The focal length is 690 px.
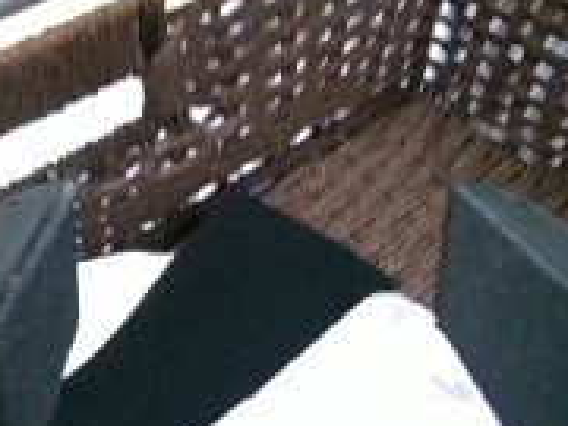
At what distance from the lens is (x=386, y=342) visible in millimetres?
221

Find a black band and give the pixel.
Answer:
(213, 336)

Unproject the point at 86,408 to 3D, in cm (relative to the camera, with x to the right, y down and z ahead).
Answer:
(-6.1, 6.0, 20.7)

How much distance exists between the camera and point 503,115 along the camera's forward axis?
31.4 centimetres

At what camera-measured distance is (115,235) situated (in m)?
0.26

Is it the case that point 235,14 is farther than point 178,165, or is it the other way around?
point 178,165

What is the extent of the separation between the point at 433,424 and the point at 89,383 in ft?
0.35

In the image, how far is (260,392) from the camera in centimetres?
21.1

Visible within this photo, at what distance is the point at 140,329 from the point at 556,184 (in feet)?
0.62

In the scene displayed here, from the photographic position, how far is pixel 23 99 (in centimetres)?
19.6

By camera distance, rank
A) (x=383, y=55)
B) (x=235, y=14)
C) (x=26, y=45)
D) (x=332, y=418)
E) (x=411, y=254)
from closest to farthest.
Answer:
1. (x=26, y=45)
2. (x=332, y=418)
3. (x=235, y=14)
4. (x=411, y=254)
5. (x=383, y=55)

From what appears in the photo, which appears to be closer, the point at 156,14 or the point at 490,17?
the point at 156,14

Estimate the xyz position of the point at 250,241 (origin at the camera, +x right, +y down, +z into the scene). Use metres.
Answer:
(-0.013, 0.010, 0.246)

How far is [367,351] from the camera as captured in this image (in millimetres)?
219

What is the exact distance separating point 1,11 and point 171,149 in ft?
4.25

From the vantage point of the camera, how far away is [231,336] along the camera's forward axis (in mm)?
223

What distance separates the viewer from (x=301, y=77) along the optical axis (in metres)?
0.28

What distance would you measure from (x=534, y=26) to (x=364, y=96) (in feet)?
0.24
